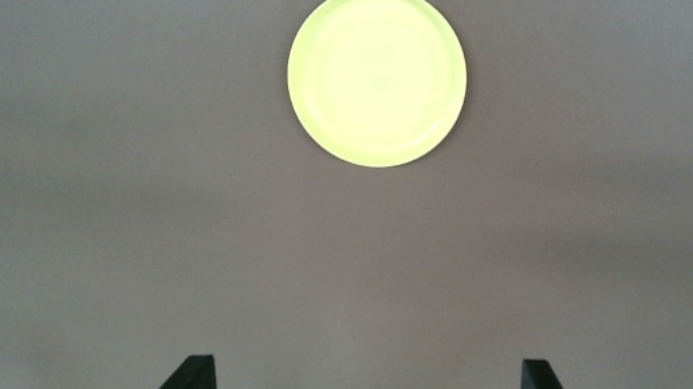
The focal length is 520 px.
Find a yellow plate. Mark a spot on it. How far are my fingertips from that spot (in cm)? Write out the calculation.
Where the fingertips would meet: pixel (374, 372), depth ~ 16.4 cm
Yellow plate: pixel (375, 59), depth ~ 54.3 cm
Ahead = object depth - fingertip depth = 54.3 - 16.4 = 37.9 cm
Right of the fingertips ~ -2.3 cm
Down from the fingertips ~ -18.9 cm
Straight-line distance = sqrt(ahead**2 + right**2 + down**2) = sqrt(37.9**2 + (-2.3)**2 + (-18.9)**2) = 42.4 cm
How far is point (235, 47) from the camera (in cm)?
54.6
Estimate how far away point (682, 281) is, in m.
0.607
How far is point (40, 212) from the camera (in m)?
0.611
